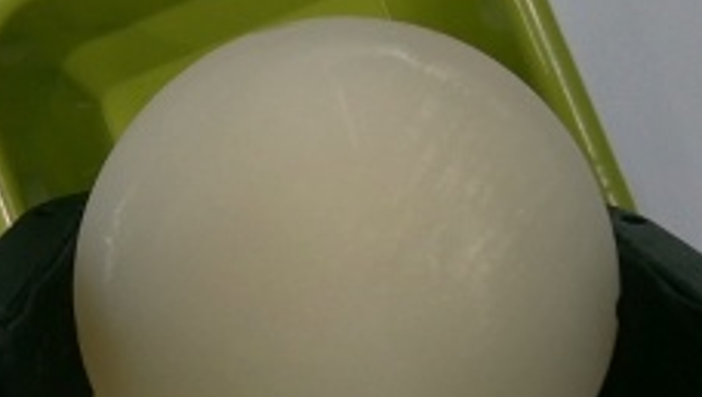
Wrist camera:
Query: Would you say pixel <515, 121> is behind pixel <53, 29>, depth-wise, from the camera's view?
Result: No
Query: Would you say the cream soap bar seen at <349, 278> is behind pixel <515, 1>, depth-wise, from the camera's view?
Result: No
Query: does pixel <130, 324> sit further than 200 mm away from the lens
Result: No
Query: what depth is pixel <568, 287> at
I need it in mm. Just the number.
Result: 76
